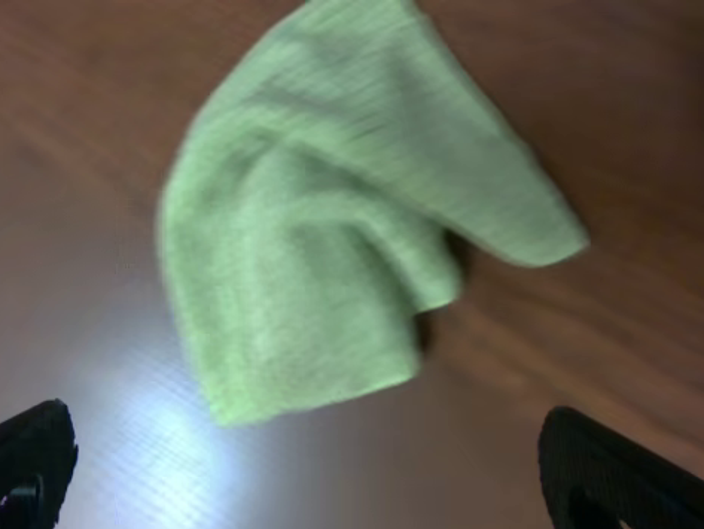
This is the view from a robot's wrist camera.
gripper pushed 3 inches where it points... still short of the cloth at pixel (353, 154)? (yes/no)
Answer: yes
Is the cloth left or right of the robot hand?
Answer: Hmm, right.
Camera frame question: should the TCP go up or down to point at the cloth?
Answer: Should be up.
